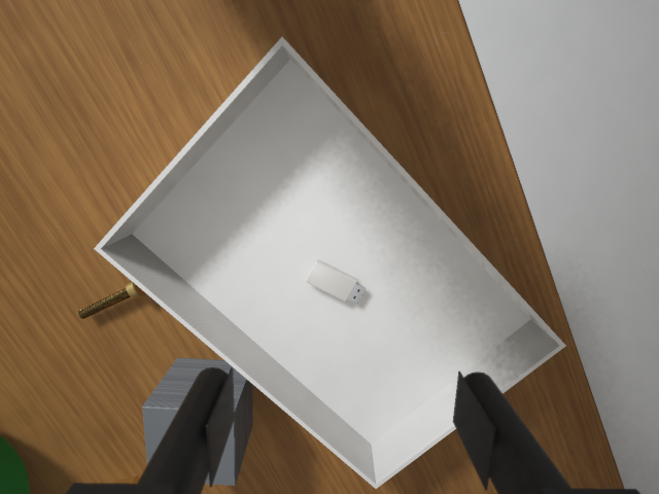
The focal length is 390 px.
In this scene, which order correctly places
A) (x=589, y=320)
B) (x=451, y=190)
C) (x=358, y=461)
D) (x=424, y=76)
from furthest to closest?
(x=589, y=320) > (x=358, y=461) > (x=451, y=190) > (x=424, y=76)

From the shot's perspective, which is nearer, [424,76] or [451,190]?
[424,76]

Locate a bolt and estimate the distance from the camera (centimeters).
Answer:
(112, 300), 30.1 centimeters

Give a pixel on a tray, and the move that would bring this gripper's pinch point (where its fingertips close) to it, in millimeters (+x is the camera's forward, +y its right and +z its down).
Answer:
(348, 215), offset (142, 8, -79)

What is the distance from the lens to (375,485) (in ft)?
0.995

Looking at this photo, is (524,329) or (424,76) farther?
(524,329)

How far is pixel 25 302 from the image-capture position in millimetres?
315

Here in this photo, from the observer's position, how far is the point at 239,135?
275 mm

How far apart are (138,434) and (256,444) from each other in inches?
4.12

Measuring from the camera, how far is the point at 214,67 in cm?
26.7

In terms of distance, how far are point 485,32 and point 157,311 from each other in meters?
0.981

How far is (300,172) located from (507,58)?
2.958 feet

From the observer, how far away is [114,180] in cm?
28.8

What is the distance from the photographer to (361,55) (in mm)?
264

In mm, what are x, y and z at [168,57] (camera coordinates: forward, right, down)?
(265, -109, -128)

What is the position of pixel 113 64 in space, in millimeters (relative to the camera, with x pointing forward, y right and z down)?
(267, -147, -124)

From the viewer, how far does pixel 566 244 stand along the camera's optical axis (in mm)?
1071

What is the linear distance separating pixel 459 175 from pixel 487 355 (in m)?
0.146

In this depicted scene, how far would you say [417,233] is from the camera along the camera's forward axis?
29.2 cm

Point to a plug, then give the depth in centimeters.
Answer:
(335, 282), 29.5 centimeters
